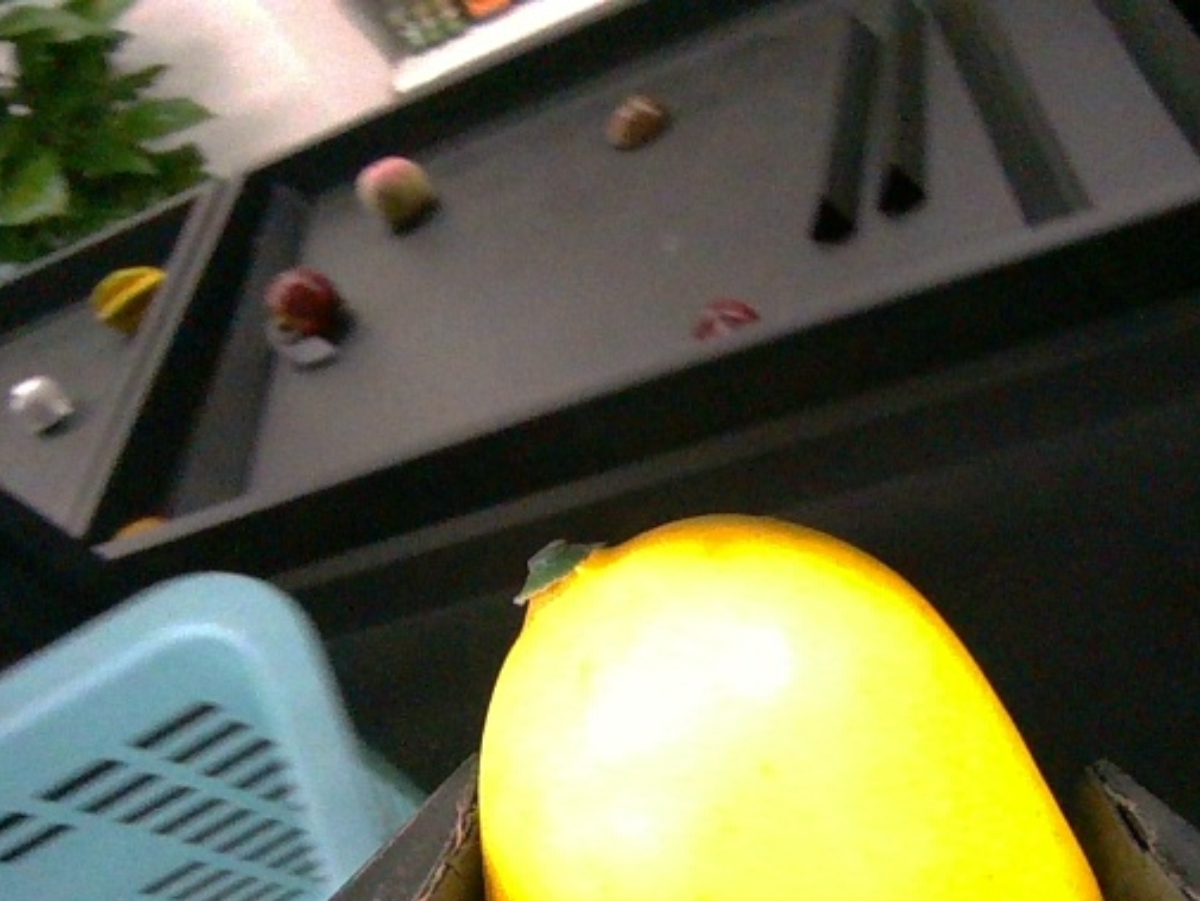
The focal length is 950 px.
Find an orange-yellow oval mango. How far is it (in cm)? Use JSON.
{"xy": [766, 859], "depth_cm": 7.4}
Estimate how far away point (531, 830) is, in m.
0.079
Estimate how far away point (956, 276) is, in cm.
68.7
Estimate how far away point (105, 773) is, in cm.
26.5
